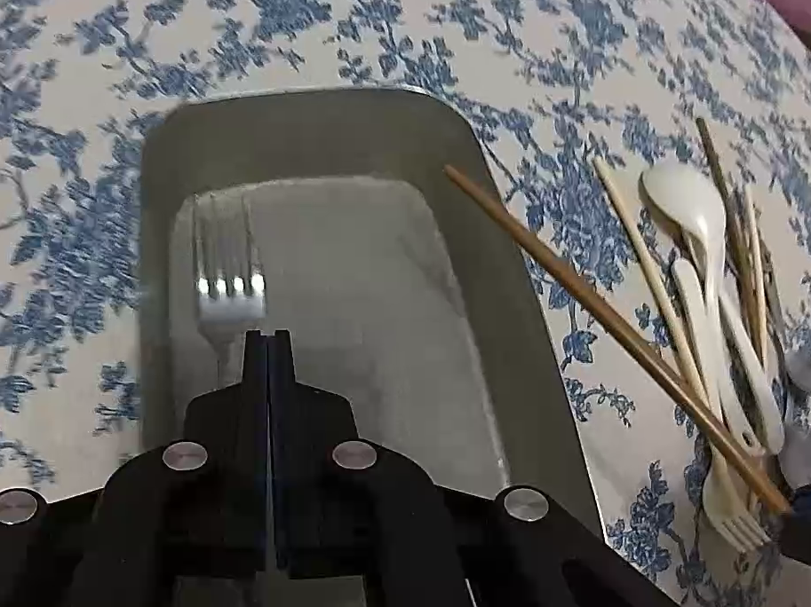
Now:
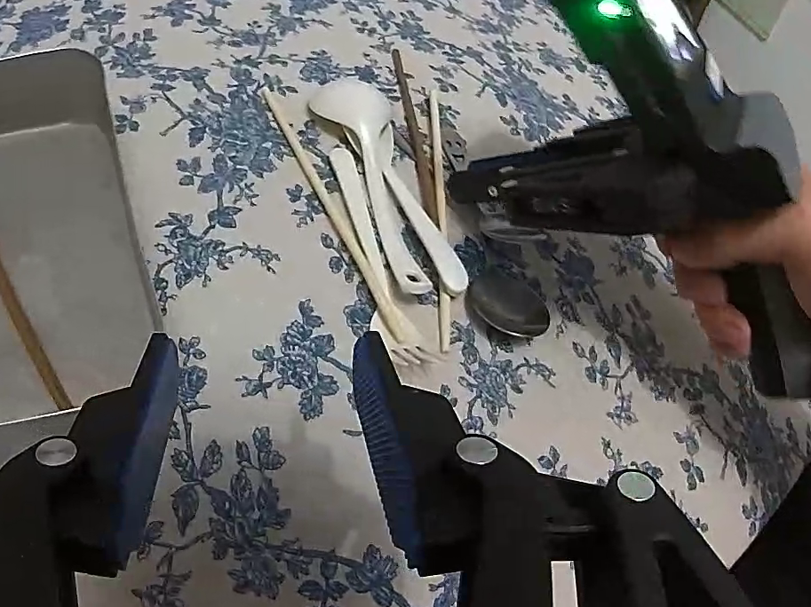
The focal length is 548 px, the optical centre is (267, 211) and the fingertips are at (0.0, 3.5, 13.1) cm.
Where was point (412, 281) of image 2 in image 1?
[747, 444]
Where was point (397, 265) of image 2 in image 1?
[732, 419]
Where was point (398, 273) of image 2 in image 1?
[734, 430]
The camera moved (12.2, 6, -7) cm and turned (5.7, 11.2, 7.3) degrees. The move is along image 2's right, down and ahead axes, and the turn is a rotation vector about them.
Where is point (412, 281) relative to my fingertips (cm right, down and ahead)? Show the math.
Match in image 1: (747, 444)
Lens distortion: too large to triangulate
Estimated depth ≈ 25.6 cm
Right of the camera ≈ 7.0 cm
Down from the camera ≈ 3.4 cm
From the fingertips = (right, down, depth) - fingertips = (7.0, 3.4, 25.6) - (0.0, 3.5, 13.1) = (7.0, -0.1, 12.5) cm
Would the fingertips close on that exact spot? no
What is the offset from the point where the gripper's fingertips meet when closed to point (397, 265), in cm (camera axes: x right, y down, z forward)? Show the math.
Match in image 1: (732, 419)
Lens distortion: too large to triangulate
Estimated depth ≈ 26.5 cm
Right of the camera = (x - centre x) * depth / focal length = (397 - 267) * 26.5 / 548 = 6.3 cm
Down from the camera = (y - centre y) * depth / focal length = (265 - 211) * 26.5 / 548 = 2.6 cm
From the fingertips = (right, down, depth) - fingertips = (6.3, 2.6, 26.5) - (0.0, 3.5, 13.1) = (6.3, -0.9, 13.4) cm
Would the fingertips close on that exact spot? no
